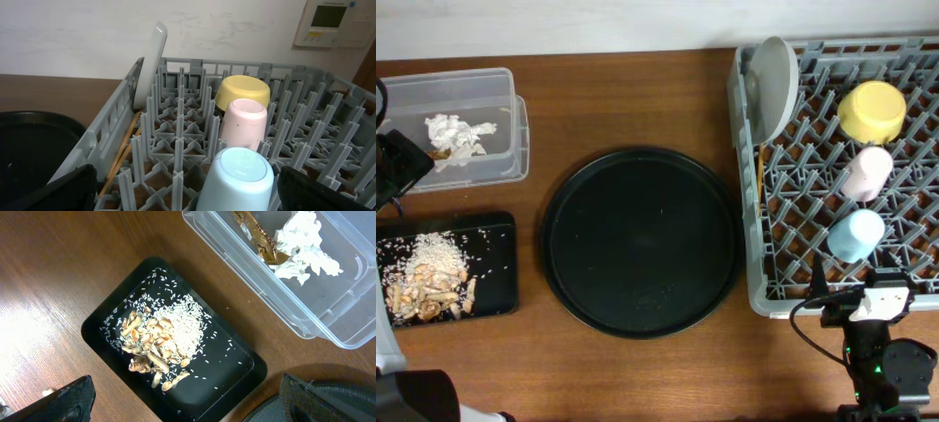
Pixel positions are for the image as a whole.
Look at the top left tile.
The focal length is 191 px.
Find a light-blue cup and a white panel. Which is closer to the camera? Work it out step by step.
Light-blue cup: pixel (237, 185), depth: about 16.4 cm
White panel: pixel (332, 21), depth: about 52.8 cm
Depths: 16.4 < 52.8
Answer: light-blue cup
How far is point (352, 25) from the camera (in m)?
0.54
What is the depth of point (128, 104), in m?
0.37
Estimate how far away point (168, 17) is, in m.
0.53
